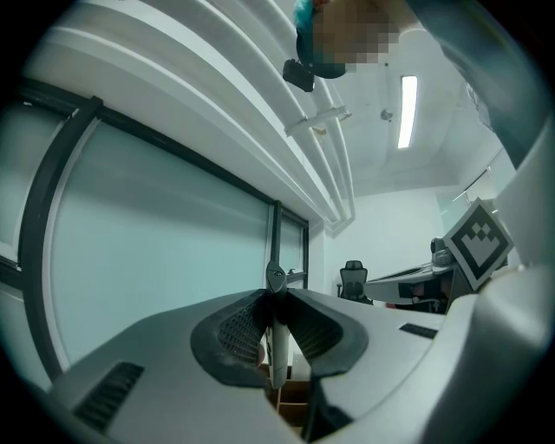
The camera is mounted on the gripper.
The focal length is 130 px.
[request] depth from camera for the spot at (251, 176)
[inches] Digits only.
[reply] 40.2
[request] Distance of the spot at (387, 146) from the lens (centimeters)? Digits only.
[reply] 203.3
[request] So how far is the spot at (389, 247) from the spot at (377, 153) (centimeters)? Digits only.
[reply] 205.3
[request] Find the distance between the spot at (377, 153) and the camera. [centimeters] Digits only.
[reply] 228.7
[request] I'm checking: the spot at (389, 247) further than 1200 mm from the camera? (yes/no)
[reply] yes
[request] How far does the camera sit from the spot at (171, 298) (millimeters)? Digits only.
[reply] 575
